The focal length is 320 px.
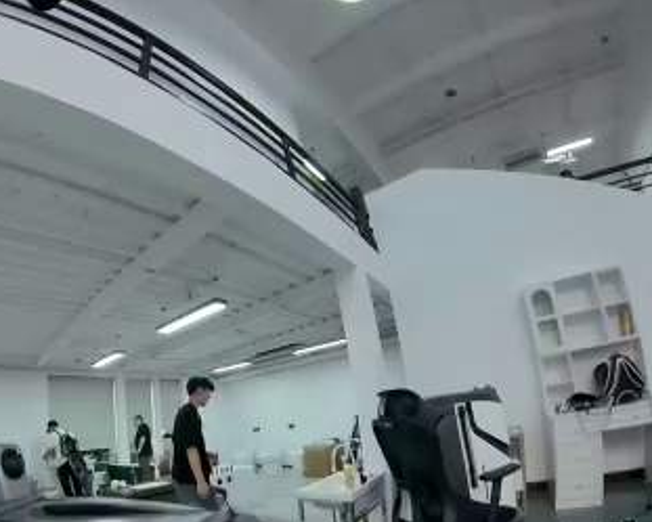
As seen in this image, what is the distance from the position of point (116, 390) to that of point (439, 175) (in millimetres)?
5922

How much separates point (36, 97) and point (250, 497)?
192.44 inches

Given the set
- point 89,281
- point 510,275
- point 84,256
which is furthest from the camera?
point 510,275

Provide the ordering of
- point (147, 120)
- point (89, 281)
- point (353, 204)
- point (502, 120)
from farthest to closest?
point (502, 120), point (353, 204), point (89, 281), point (147, 120)

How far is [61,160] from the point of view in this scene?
1.381 m

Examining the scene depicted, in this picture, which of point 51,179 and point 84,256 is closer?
point 51,179

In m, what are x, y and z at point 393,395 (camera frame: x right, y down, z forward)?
(0.337, 0.607, 1.413)

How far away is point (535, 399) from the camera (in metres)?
2.546

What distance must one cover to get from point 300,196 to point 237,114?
901mm

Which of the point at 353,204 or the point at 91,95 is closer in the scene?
the point at 91,95

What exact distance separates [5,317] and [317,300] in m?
3.768

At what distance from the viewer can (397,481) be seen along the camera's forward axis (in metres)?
1.396

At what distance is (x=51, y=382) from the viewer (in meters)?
3.660

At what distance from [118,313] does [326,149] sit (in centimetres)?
413.4

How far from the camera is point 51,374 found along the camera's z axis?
372.1cm

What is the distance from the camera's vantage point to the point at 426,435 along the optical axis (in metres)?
1.217

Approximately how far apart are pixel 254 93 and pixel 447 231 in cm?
246.0

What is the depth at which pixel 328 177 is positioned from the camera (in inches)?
149.89

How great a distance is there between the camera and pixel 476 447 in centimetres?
172.8

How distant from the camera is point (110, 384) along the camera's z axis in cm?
449.0

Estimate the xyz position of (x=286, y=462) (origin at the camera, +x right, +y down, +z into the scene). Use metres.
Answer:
(-0.575, 3.499, 4.774)

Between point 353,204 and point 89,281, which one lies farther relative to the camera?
point 353,204

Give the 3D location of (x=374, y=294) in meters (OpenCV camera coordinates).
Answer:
(0.567, 0.377, 3.788)
